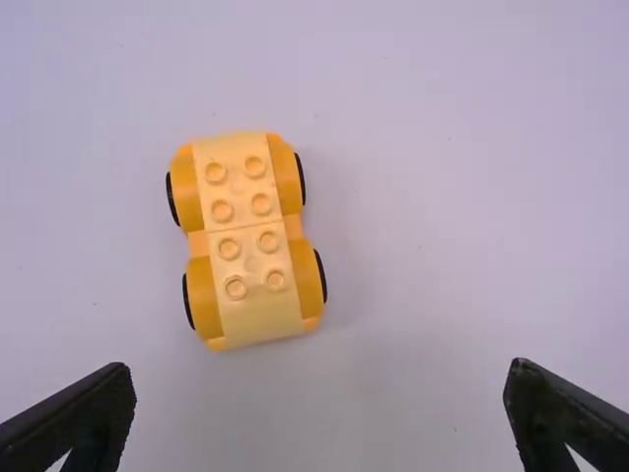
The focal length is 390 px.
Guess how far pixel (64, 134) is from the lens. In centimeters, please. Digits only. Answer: 19.3
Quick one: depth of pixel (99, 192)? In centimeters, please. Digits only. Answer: 19.0
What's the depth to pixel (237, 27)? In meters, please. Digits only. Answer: 0.217
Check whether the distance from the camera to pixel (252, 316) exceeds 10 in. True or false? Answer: false
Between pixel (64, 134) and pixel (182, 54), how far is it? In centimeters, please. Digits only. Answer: 7.4
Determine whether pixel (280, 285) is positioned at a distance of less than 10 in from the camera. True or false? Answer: true
